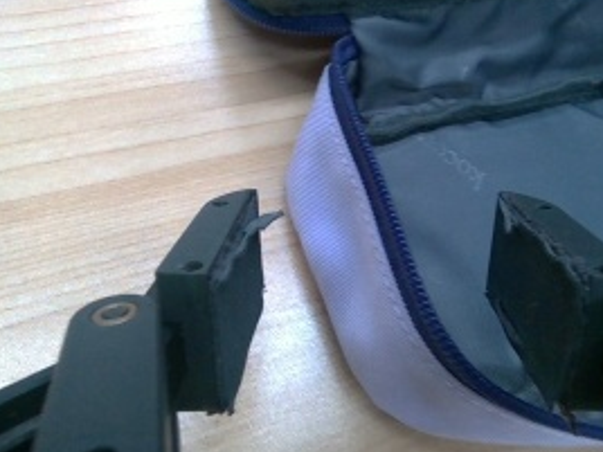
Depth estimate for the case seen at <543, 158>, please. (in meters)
0.166

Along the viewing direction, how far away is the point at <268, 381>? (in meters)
0.130

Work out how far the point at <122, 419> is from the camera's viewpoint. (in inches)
2.2

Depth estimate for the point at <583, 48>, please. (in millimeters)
177

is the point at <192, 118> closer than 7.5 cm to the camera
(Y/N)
N

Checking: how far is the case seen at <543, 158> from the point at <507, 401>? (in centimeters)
10.7

